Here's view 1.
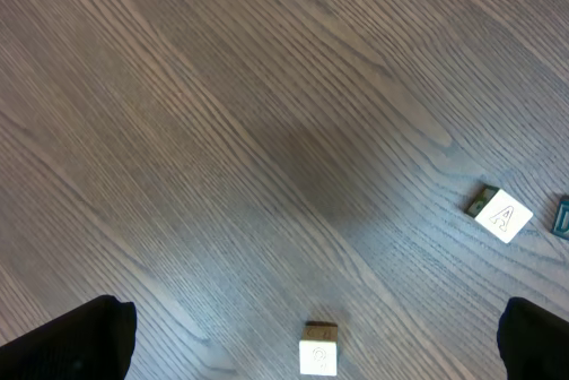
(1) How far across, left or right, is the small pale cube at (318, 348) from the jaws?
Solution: right 1.4 cm
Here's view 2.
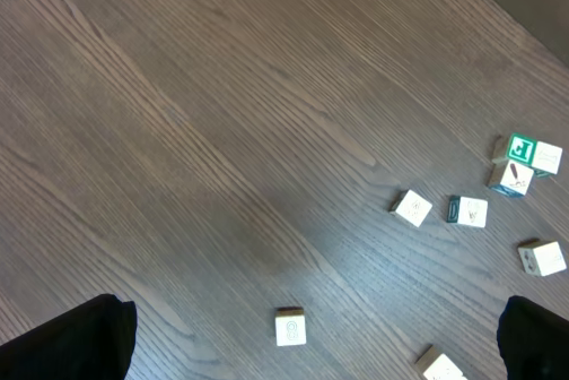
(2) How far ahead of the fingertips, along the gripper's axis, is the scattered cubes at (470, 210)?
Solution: about 28.0 cm
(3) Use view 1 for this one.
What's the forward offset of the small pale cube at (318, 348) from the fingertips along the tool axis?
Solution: about 14.3 cm
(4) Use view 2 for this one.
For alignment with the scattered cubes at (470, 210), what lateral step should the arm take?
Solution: right 18.5 cm
